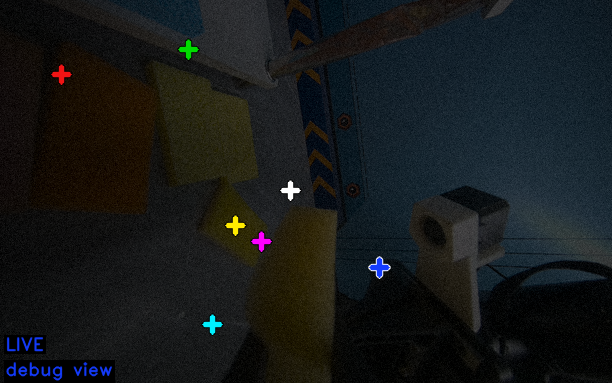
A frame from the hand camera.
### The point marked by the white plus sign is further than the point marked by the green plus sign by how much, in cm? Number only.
31.2

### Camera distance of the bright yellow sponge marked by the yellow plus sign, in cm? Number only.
30.4

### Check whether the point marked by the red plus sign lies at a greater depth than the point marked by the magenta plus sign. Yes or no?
no

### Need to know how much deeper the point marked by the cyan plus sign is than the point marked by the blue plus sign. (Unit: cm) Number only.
8.4

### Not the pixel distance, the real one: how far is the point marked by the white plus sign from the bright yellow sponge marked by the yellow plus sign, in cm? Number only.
22.4

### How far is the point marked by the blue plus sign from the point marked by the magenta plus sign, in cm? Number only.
21.1

